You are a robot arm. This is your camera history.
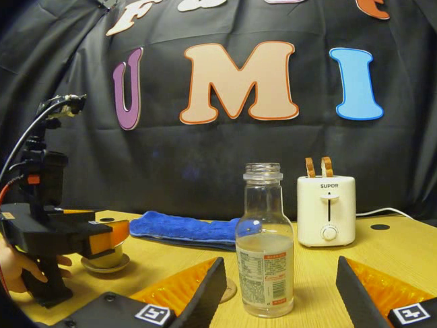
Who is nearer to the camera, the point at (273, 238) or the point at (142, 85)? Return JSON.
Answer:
{"answer": "point at (273, 238)"}
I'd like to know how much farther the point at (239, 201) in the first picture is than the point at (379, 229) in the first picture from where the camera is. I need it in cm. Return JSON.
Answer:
{"answer_cm": 25.2}
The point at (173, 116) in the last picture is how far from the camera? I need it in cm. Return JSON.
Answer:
{"answer_cm": 74.9}
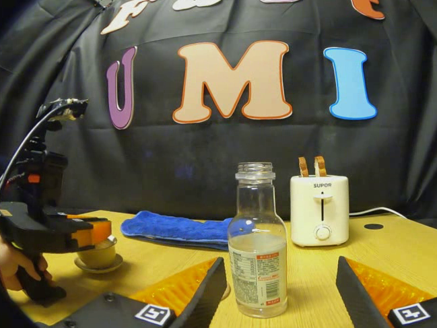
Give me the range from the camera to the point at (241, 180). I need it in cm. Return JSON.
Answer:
{"answer_cm": 22.8}
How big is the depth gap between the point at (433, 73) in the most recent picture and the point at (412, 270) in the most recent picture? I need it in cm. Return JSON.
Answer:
{"answer_cm": 25.8}
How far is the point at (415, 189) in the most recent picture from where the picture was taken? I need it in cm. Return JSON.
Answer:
{"answer_cm": 53.3}
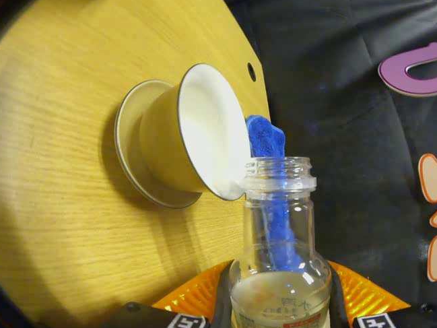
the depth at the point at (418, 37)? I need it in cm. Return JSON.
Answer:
{"answer_cm": 35.1}
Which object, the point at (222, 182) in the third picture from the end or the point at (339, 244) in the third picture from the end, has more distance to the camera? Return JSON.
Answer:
{"answer": "point at (222, 182) in the third picture from the end"}
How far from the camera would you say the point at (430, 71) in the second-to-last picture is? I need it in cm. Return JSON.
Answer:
{"answer_cm": 48.1}
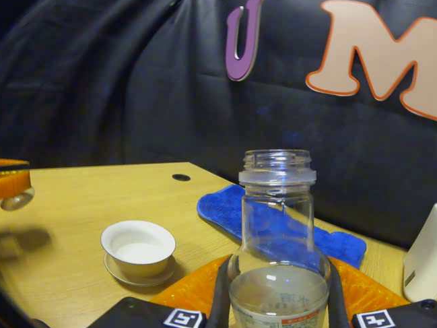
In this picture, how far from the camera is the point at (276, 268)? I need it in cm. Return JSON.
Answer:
{"answer_cm": 10.4}
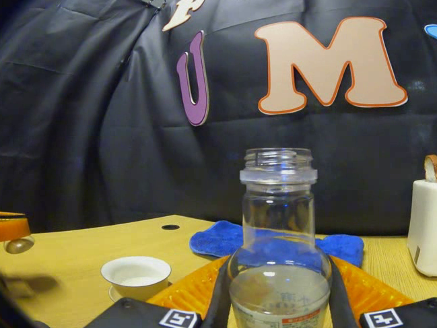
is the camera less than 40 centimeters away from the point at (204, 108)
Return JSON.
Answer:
{"answer": false}
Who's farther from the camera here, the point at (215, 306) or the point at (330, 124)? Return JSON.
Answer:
{"answer": "point at (330, 124)"}
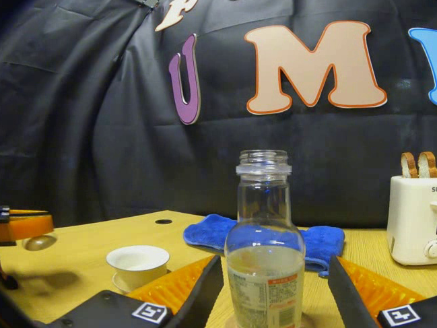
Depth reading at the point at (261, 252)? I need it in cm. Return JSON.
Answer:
{"answer_cm": 14.2}
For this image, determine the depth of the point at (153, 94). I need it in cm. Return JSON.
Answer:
{"answer_cm": 87.5}
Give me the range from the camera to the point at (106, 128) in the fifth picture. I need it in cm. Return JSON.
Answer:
{"answer_cm": 102.7}
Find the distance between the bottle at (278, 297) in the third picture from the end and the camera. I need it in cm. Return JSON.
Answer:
{"answer_cm": 9.4}
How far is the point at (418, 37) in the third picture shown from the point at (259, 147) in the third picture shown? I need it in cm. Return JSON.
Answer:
{"answer_cm": 70.2}
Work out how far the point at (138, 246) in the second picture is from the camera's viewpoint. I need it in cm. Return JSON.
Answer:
{"answer_cm": 49.6}
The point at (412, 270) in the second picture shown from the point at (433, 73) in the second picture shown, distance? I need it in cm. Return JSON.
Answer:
{"answer_cm": 89.7}
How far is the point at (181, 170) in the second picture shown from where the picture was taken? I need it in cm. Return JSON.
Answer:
{"answer_cm": 74.7}
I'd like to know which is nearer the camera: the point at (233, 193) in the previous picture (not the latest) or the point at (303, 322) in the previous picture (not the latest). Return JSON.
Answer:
{"answer": "point at (303, 322) in the previous picture (not the latest)"}
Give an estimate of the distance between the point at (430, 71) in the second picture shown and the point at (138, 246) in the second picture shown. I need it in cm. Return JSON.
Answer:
{"answer_cm": 125.5}
